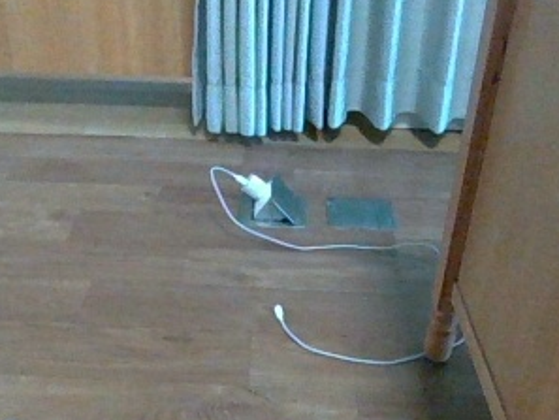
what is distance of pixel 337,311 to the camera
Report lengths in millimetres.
1089 mm
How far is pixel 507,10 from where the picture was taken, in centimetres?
74.3 cm
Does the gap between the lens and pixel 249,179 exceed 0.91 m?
yes
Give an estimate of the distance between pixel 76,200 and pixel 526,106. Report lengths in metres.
0.907 m
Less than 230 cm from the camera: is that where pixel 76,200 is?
yes
